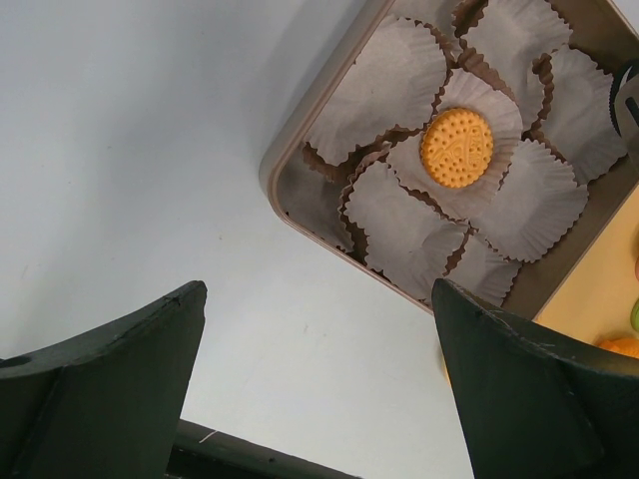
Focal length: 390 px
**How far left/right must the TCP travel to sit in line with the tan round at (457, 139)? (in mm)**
86 mm right.

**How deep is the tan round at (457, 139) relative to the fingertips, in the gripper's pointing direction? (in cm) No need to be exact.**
Roughly 12 cm.

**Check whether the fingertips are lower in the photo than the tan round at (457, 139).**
Yes.

